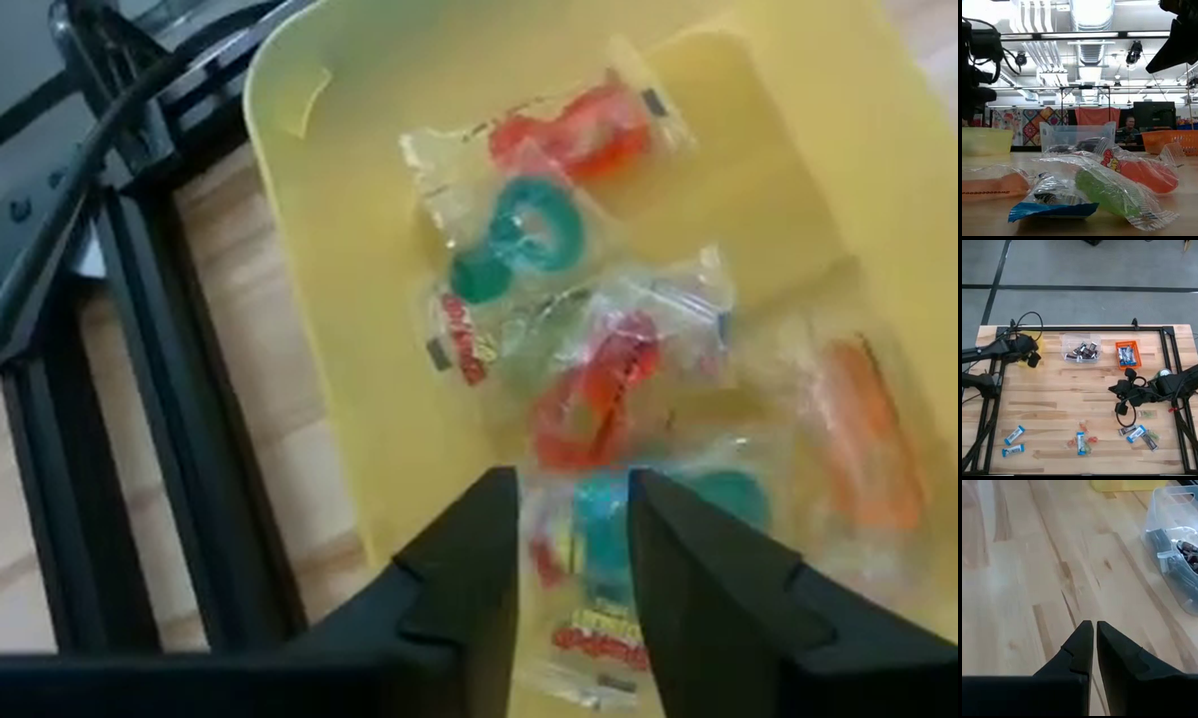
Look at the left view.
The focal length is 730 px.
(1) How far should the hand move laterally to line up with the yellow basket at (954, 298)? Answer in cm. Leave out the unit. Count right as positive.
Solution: 10
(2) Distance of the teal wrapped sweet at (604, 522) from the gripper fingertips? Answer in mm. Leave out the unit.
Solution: 65
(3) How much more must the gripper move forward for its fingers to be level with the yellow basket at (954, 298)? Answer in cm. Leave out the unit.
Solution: 7
